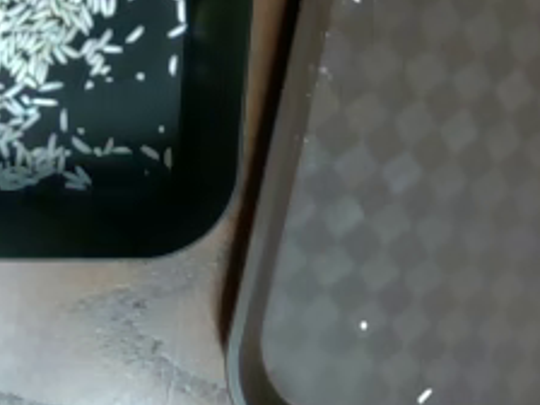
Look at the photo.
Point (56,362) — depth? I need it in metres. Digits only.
0.251

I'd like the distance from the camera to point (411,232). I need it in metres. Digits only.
0.269

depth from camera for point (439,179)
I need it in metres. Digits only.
0.268

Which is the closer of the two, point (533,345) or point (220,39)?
point (220,39)

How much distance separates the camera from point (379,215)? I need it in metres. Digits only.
0.264

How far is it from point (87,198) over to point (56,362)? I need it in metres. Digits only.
0.056

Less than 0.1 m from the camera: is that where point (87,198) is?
no

